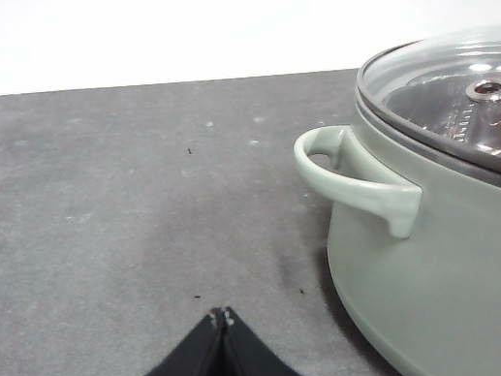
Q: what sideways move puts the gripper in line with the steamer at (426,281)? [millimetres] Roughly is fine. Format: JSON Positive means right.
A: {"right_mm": 88}
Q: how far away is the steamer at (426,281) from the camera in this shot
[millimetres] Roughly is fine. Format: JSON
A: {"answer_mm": 190}
